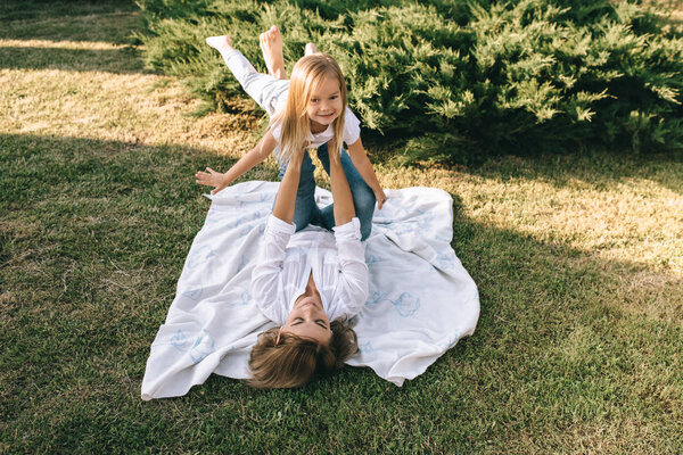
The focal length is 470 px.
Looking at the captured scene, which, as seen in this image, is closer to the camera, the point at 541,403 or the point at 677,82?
the point at 541,403

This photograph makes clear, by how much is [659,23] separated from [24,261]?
6.66 m

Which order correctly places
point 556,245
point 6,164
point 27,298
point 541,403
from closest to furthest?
point 541,403
point 27,298
point 556,245
point 6,164

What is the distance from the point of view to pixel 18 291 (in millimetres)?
3230

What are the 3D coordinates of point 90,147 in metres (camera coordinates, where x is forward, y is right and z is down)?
(4.88, -2.61, -0.84)

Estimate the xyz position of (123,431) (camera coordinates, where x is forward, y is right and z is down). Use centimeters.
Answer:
(247, -115, 108)

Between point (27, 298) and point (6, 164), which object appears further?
point (6, 164)

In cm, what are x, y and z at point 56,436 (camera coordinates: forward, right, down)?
(243, -148, 108)

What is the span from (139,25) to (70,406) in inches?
266

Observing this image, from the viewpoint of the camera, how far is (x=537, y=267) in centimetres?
360

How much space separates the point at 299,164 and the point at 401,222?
130 cm

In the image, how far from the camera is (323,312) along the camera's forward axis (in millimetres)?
2893

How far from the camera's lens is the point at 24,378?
2709 mm

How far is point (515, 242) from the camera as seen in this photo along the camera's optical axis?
385 cm

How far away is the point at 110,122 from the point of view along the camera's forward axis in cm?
538

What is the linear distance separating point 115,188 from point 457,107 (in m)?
3.25

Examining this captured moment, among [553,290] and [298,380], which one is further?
[553,290]

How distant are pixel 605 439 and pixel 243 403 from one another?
1.97 meters

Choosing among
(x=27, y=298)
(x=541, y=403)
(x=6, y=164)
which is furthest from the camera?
(x=6, y=164)

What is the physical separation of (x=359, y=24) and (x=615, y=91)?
278 centimetres

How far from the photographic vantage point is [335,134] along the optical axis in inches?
123

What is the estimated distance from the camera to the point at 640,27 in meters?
5.19

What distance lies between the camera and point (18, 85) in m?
6.02
